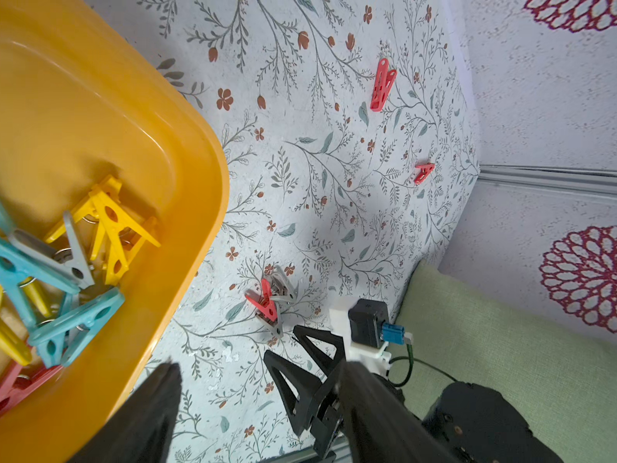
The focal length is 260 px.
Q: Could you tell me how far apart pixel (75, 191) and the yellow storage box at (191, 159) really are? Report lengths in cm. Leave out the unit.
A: 7.8
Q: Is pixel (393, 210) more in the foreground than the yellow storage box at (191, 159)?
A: No.
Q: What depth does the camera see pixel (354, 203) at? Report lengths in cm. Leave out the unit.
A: 39.7
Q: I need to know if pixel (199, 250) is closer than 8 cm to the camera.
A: No.
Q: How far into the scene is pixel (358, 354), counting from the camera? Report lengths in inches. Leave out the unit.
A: 9.6
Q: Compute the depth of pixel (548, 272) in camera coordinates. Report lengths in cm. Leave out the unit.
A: 69.7
